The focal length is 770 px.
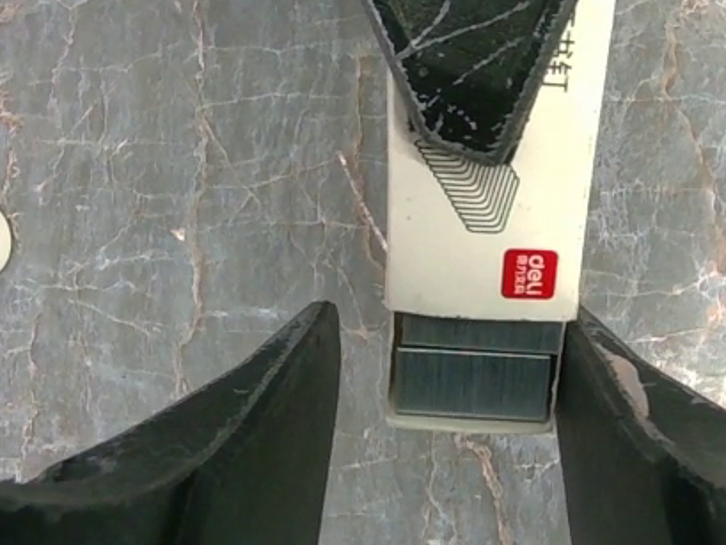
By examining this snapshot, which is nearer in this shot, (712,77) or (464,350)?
(464,350)

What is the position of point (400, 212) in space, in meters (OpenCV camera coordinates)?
(0.006, -0.009, 0.117)

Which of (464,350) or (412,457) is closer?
(464,350)

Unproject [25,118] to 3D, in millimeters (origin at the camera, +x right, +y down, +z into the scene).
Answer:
(-103, -48, 246)

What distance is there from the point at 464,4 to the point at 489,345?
58mm

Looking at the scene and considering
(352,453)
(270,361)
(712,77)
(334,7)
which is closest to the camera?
(270,361)

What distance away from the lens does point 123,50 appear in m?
0.233

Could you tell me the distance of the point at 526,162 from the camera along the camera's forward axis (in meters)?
0.110

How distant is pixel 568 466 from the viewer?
11.8 centimetres

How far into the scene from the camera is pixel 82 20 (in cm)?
23.5

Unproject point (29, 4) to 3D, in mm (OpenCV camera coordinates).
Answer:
(-100, -81, 239)

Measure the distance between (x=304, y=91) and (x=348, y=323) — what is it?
0.068 m

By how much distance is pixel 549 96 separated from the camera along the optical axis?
0.104 metres

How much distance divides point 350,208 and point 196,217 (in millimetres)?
48

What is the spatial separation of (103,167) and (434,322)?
0.151m

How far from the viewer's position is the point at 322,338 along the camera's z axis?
0.125 meters

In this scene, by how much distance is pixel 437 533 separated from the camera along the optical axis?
0.232 m

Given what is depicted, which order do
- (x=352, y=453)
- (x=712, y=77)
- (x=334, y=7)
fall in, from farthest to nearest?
(x=352, y=453) → (x=334, y=7) → (x=712, y=77)

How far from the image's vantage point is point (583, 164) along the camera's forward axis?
0.110m

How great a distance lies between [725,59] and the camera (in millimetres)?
186

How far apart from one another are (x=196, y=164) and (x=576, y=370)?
15.1cm

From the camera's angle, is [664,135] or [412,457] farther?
[412,457]

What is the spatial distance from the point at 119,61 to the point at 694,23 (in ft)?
0.539
